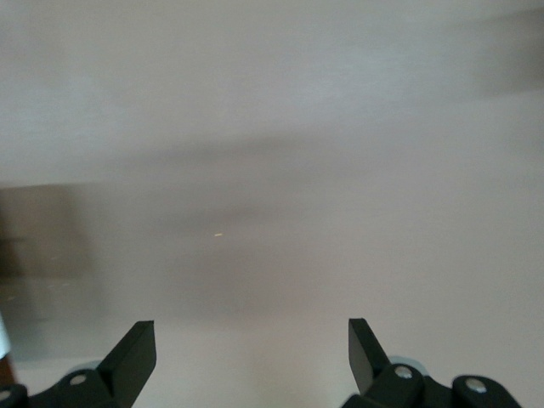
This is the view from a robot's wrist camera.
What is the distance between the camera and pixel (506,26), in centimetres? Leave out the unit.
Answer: 44.1
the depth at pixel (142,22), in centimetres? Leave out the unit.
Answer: 47.9
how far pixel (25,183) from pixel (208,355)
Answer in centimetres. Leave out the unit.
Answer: 44.8
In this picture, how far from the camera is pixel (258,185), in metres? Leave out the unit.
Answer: 0.528
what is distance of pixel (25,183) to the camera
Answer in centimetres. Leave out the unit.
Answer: 56.2
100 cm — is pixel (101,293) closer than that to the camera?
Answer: Yes.
